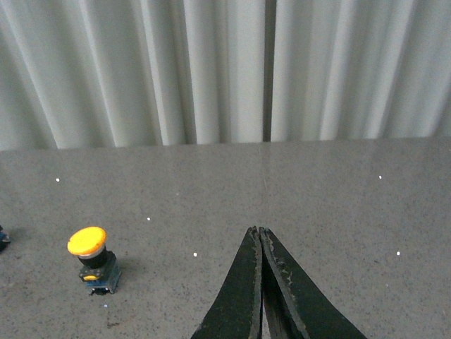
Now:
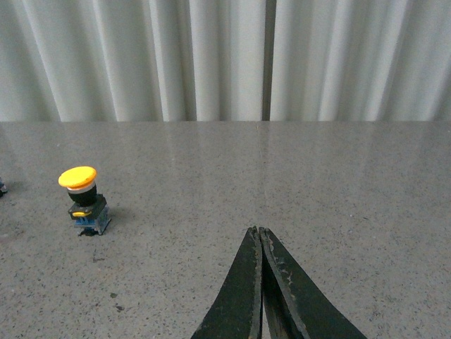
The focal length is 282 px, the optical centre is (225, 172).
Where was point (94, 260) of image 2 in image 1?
[109, 325]
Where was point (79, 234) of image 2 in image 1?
[90, 294]
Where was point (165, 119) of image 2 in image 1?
[164, 143]
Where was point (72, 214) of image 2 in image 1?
[84, 278]
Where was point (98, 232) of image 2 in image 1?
[109, 291]
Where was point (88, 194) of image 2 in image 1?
[98, 257]
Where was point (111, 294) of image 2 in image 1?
out of view
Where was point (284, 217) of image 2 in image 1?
hidden
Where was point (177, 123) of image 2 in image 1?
[177, 148]
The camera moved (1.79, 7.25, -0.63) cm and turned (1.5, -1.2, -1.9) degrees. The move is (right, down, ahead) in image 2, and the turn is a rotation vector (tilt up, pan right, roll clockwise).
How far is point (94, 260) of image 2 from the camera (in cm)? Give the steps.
Same point in image 1: (109, 325)
Lens distortion: small
Corrected for the turn = (109, 325) rotated by (-1.5, 1.2, 1.9) degrees = (109, 329)
Disparity in y = 329 − 260 = 69 px
Pixels from centre = 329 − 172 = 157 px
Depth = (focal length × move down − pixels from centre × move ahead) / disparity = (282 × 7.25 − 157 × (-0.63)) / 69 = (2044.5 − (-98.91)) / 69 = 2143.41 / 69 = 31.1 cm
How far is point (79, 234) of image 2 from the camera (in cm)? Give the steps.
Same point in image 1: (90, 294)
Lens distortion: small
Corrected for the turn = (90, 294) rotated by (-1.5, 1.2, 1.9) degrees = (92, 297)
Disparity in y = 297 − 234 = 63 px
Pixels from centre = 297 − 172 = 125 px
Depth = (focal length × move down − pixels from centre × move ahead) / disparity = (282 × 7.25 − 125 × (-0.63)) / 63 = (2044.5 − (-78.75)) / 63 = 2123.25 / 63 = 33.7 cm
